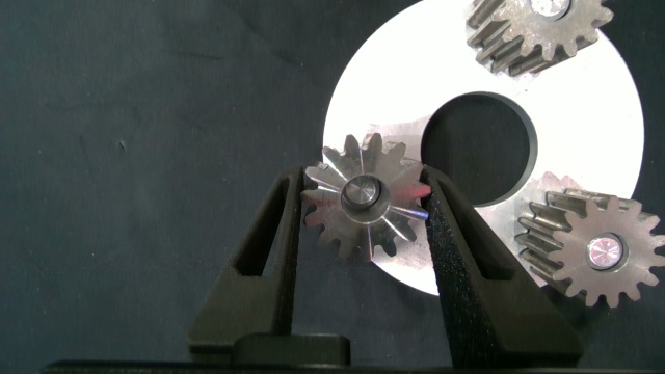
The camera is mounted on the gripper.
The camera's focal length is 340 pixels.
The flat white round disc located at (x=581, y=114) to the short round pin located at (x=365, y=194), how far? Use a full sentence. The short round pin located at (x=365, y=194) lies at a distance from the flat white round disc located at (x=581, y=114) of about 11.0cm.
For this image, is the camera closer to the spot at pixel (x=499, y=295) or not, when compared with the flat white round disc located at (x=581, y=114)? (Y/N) Y
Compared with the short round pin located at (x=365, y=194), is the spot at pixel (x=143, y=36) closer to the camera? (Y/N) N
